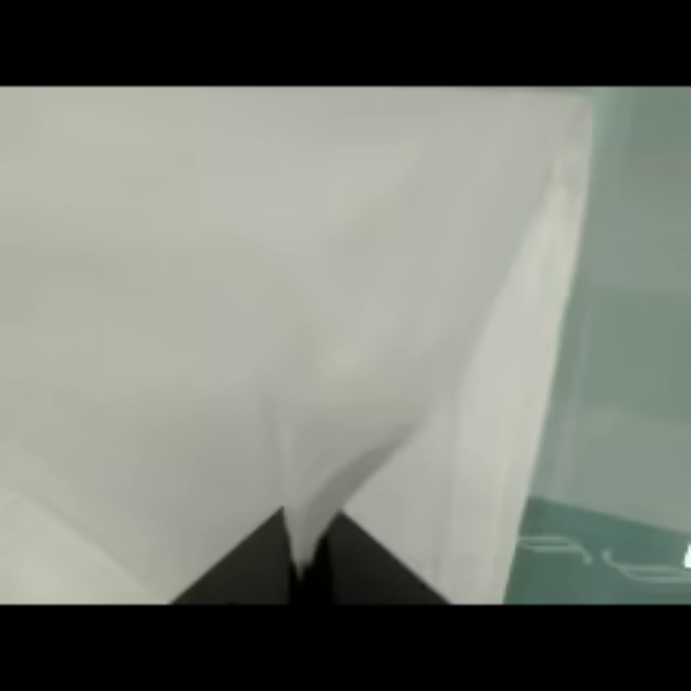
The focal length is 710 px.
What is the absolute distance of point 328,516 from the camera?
18.5 centimetres

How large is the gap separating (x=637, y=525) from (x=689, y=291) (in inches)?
3.37

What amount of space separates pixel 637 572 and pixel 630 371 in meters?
0.078

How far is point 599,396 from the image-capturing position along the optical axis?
223 mm

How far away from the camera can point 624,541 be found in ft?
0.800

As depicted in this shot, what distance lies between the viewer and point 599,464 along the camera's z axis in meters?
0.235

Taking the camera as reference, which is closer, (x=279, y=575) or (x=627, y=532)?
(x=279, y=575)

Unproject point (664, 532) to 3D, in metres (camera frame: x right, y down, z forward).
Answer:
(0.121, 0.049, 0.235)

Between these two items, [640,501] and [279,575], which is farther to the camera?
[640,501]

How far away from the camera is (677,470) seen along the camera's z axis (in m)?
0.223

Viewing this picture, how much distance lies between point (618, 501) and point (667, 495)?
15mm

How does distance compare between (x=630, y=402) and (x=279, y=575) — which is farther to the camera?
(x=630, y=402)

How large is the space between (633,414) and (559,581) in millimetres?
77

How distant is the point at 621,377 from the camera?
0.712ft

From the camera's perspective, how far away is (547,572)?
0.264 meters

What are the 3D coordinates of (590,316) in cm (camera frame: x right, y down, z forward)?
(8.8, -2.0, 21.3)

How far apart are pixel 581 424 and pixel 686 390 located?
33 mm

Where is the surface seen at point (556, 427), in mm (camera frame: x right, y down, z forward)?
(86, 14, 236)

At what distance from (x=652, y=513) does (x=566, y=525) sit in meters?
0.029

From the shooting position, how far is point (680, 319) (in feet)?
0.657

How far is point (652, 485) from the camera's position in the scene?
0.230 metres
